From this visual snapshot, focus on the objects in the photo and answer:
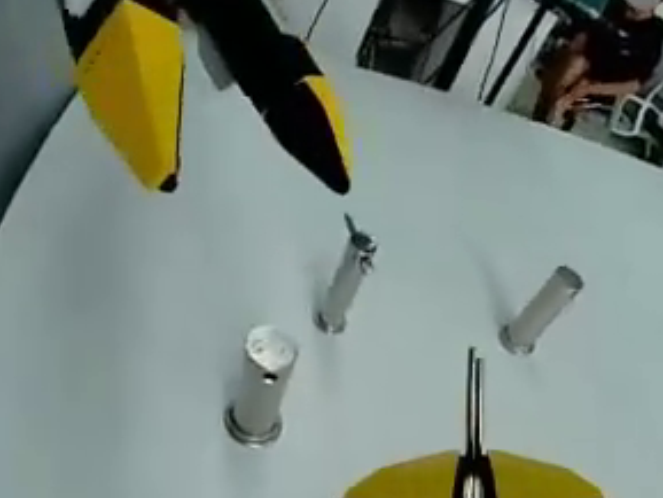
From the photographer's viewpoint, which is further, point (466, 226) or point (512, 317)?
point (466, 226)

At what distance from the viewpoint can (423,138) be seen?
466 mm

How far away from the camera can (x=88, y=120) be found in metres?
0.333

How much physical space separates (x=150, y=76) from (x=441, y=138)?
16.31 inches

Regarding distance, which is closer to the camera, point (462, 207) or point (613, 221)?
point (462, 207)

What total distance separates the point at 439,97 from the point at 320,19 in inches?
58.26

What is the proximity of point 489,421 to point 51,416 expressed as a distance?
0.733 feet

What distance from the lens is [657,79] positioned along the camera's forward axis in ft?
6.504

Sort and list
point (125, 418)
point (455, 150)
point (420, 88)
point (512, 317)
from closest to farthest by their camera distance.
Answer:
point (125, 418)
point (512, 317)
point (455, 150)
point (420, 88)

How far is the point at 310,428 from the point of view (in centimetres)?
21.9

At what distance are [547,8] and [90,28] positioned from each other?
6.210 feet

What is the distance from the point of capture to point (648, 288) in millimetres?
399

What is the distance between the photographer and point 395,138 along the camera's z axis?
447 mm

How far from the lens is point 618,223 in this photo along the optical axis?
18.89 inches

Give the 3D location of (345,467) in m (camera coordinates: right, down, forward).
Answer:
(0.002, 0.099, 0.208)

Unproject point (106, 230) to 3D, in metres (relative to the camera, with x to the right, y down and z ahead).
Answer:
(-0.135, -0.010, 0.268)

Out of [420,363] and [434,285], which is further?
[434,285]

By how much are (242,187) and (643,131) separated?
138.65 inches

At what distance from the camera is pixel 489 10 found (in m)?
0.778

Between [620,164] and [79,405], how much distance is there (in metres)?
0.733

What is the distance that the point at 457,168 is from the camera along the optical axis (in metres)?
0.444

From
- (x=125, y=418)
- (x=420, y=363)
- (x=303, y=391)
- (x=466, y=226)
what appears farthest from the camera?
(x=466, y=226)

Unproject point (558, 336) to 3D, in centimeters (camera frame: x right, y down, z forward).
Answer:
(15.8, 6.3, 31.3)
